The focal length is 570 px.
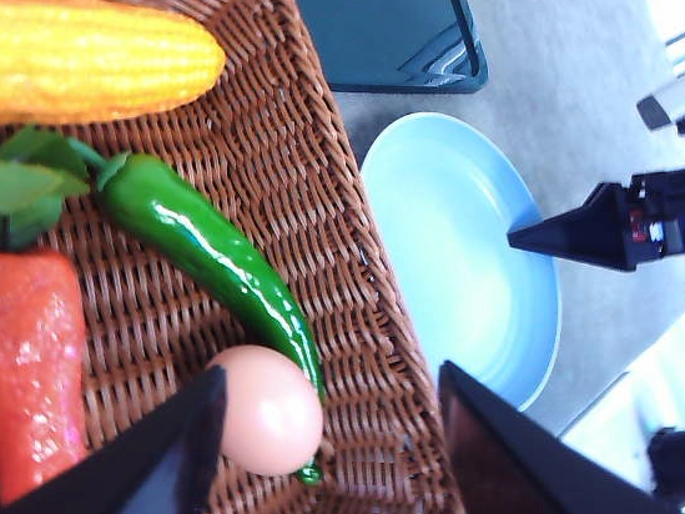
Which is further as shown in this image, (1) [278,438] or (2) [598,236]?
(2) [598,236]

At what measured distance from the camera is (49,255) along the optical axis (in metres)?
0.186

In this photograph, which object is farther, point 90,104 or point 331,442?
point 331,442

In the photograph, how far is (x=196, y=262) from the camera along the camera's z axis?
0.231 meters

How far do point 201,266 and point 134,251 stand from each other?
0.033 m

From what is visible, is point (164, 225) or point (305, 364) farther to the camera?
point (305, 364)

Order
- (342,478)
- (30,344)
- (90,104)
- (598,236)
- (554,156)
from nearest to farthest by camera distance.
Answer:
(30,344), (90,104), (342,478), (598,236), (554,156)

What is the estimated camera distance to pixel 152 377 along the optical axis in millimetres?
238

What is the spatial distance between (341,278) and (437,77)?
0.762ft

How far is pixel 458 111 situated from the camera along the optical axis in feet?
1.471

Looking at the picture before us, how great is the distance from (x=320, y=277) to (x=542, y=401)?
24.4 cm

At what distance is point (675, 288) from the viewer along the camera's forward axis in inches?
25.14

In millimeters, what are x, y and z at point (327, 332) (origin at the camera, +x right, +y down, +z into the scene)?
(-7, 36, 271)

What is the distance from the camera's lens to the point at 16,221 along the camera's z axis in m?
0.183

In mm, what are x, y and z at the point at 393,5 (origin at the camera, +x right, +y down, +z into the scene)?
(38, -188, 421)

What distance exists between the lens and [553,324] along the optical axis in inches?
16.55

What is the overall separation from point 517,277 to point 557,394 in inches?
3.75

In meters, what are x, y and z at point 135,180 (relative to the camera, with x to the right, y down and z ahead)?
(-0.079, -0.029, 0.215)

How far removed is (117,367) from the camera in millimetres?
230

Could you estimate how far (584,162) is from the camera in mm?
572

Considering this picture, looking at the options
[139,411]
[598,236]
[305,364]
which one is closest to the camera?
[139,411]

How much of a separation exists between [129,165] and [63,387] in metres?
0.084

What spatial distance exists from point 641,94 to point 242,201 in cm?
65.3
